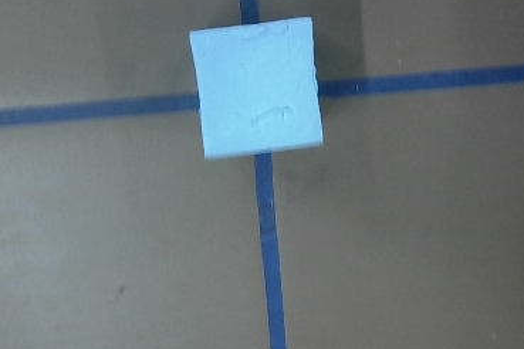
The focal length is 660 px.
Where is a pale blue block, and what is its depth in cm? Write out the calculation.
Position in the image: (254, 68)
Endpoints: (250, 24), (266, 150)
Size in pixels = sqrt((266 - 250)**2 + (150 - 24)**2) = 127 px
True size ~ 6.1 cm
Depth = focal length * true size / size in pixels = 660 * 6.1 / 127 = 31.7 cm
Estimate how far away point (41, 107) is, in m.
0.338
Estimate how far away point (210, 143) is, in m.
0.322
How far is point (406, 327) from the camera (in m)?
0.373
